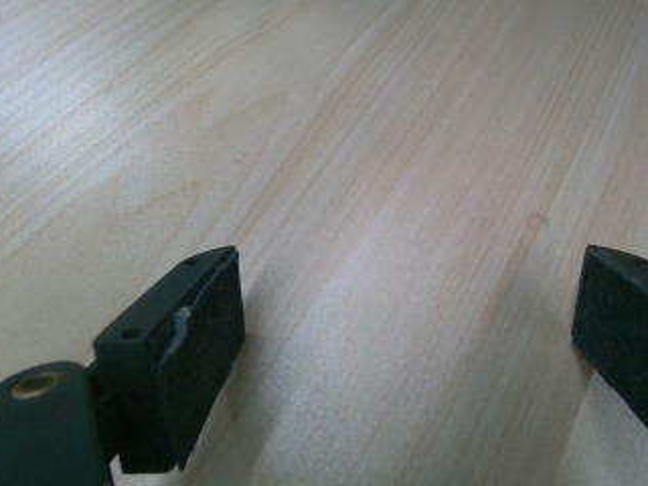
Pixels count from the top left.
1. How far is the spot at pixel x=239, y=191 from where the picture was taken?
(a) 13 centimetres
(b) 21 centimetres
a
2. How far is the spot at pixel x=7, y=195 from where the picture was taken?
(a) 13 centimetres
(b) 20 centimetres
a
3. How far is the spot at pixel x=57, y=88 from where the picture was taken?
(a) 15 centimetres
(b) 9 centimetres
a
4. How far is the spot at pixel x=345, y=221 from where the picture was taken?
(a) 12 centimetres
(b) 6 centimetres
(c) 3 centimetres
a
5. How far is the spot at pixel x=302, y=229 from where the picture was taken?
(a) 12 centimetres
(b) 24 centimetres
a
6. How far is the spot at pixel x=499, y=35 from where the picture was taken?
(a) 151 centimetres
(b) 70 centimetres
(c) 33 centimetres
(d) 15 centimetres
d
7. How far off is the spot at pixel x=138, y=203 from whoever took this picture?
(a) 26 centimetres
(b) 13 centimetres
b
